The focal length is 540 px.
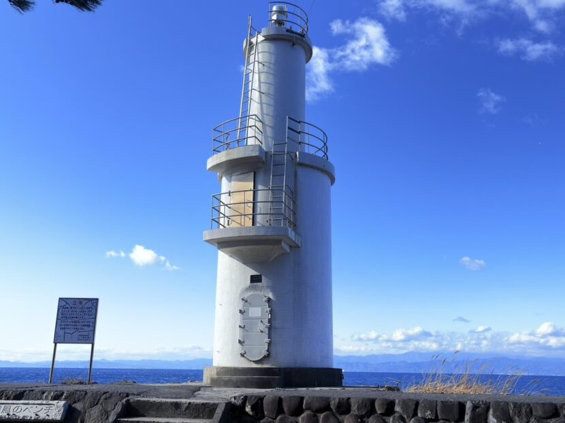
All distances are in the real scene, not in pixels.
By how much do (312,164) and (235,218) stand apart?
2282mm

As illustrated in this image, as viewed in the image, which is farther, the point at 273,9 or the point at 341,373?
the point at 273,9

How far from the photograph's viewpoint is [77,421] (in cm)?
728

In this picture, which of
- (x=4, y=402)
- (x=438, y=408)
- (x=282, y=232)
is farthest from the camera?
(x=282, y=232)

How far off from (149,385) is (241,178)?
17.9 ft

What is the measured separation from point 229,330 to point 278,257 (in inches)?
78.5

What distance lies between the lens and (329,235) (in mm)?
13584

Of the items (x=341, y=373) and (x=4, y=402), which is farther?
(x=341, y=373)

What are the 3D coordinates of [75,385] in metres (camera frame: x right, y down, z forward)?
(-3.36, 2.83, 8.95)

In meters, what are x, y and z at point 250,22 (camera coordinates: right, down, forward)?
(-0.89, -5.23, 14.83)

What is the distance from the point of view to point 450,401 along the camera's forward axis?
630cm

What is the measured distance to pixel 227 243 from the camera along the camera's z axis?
12.1m

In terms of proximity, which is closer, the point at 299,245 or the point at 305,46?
the point at 299,245

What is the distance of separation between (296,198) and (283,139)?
5.32ft

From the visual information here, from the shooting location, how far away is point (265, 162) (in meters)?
12.9

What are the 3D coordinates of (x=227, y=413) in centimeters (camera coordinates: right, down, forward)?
(-70, 256, 696)

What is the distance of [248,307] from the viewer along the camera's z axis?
40.2 ft

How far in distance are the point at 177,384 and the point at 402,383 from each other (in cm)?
506

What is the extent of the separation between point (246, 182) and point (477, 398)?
790 centimetres

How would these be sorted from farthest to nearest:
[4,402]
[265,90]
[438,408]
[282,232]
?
[265,90] > [282,232] > [4,402] > [438,408]

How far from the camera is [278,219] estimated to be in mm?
12221

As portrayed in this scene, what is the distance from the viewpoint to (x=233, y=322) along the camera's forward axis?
1236 cm

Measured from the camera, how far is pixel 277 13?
15.1 meters
